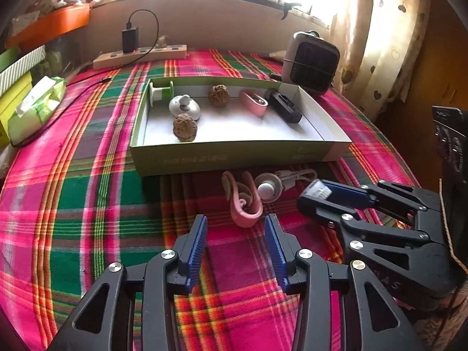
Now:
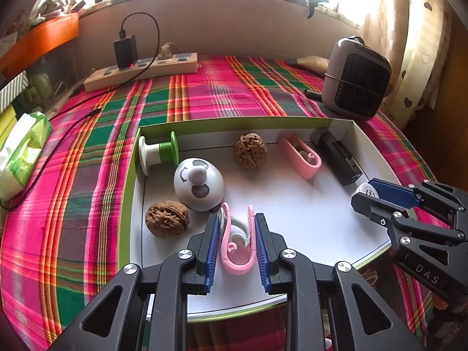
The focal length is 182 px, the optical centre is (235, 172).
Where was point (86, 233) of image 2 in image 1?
[101, 140]
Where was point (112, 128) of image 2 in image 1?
[123, 88]
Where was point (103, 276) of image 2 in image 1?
[110, 161]
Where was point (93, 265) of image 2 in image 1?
[103, 156]
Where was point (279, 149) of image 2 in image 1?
[240, 100]
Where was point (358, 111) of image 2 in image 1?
[310, 86]
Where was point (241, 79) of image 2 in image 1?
[219, 65]
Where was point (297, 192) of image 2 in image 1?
[250, 121]
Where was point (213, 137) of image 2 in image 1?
[196, 89]
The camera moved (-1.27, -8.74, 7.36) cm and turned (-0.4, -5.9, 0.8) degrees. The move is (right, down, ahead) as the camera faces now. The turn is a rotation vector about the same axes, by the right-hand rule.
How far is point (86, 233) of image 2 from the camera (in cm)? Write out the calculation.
Same point in image 1: (101, 140)
Lens distortion: too large to triangulate
Depth by eye ≈ 10.8 cm
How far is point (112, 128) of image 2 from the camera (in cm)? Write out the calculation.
Same point in image 1: (123, 88)
Lens distortion: too large to triangulate
Depth by eye ≈ 18.9 cm
